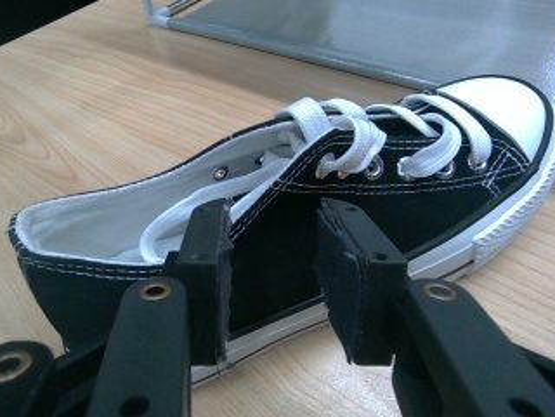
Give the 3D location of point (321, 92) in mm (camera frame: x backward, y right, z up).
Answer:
(-293, 33, 88)

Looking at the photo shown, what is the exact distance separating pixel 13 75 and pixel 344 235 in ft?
1.390

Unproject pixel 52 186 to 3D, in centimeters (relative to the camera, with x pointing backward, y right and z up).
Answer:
(-24.3, -15.3, 1.5)

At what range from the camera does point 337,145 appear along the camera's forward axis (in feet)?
0.423

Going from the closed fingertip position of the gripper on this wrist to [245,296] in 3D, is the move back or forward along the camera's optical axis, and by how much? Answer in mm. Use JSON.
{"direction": "forward", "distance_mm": 20}

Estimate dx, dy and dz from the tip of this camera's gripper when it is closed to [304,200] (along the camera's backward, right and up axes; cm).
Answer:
(-1.9, 1.1, 0.9)

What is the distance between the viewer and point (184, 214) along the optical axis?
15.3cm

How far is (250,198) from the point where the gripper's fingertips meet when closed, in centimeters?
2.0

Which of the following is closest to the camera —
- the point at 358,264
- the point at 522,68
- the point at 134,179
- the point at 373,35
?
the point at 358,264

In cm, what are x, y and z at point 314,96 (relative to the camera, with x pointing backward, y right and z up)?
(-29.0, 2.7, 8.5)

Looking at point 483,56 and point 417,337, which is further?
point 483,56

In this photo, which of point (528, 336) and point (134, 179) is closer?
point (528, 336)

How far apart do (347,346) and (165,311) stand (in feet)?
0.132

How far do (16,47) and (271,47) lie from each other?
1.011 ft

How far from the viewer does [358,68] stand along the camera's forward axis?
0.994 feet

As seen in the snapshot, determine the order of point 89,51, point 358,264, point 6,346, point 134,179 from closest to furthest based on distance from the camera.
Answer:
1. point 6,346
2. point 358,264
3. point 134,179
4. point 89,51

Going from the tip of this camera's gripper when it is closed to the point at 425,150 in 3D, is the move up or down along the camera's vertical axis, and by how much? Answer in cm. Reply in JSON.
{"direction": "up", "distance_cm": 2.9}

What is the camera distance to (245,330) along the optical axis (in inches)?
5.35

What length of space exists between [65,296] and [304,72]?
0.865 feet

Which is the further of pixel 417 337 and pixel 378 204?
pixel 378 204

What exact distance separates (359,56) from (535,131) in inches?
6.79

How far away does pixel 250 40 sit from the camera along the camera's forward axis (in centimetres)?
35.1

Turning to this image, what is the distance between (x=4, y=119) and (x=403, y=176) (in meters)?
0.332

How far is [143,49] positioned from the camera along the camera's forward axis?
37.2 centimetres

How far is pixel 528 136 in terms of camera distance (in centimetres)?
17.8

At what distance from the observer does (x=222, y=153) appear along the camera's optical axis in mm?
147

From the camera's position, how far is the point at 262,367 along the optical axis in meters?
0.158
